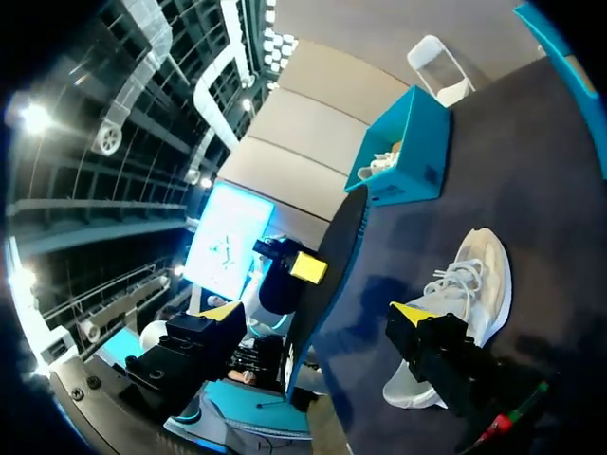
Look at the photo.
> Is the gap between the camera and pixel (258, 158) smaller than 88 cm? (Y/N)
N.
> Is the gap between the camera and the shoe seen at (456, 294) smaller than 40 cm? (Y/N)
Y.
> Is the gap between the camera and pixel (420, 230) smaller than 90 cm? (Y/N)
Y.
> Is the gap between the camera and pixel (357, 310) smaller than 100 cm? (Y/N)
Y.
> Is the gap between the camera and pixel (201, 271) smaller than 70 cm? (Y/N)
N.
